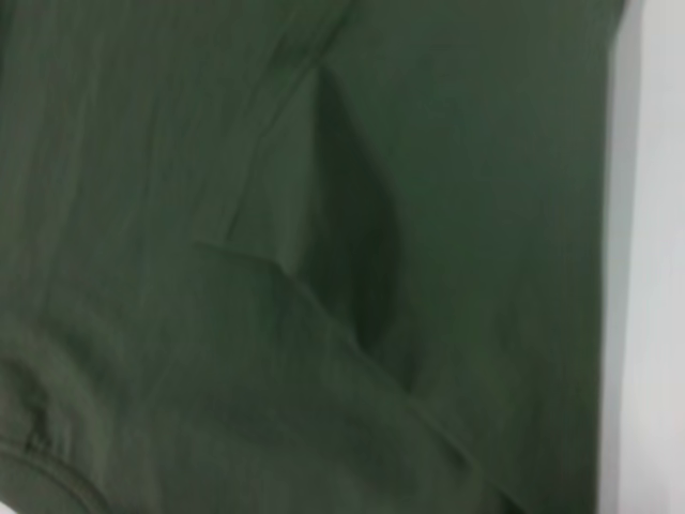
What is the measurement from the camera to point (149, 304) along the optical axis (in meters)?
0.287

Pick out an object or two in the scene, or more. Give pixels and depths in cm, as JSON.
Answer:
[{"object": "shirt", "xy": [268, 213], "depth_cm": 26.5}]

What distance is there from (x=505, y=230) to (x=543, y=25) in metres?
0.075

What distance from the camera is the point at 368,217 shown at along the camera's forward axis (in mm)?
246

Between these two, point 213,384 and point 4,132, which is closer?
point 213,384

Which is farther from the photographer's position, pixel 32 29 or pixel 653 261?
pixel 32 29

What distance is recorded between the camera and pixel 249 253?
0.880ft

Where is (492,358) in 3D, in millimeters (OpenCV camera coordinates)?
(48, 33, 219)

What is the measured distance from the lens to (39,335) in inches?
12.19

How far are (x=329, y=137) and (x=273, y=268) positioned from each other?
57 millimetres

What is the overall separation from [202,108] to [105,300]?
0.099 meters

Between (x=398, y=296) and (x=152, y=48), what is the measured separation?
19.0 centimetres

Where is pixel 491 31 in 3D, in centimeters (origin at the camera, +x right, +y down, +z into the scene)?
(5.3, -8.4, 24.1)

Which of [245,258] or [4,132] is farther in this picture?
[4,132]

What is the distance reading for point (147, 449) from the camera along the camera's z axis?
0.270 meters

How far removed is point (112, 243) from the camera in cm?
30.6

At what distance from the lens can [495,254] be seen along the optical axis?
22.4 centimetres

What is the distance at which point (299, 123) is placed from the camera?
0.883 feet
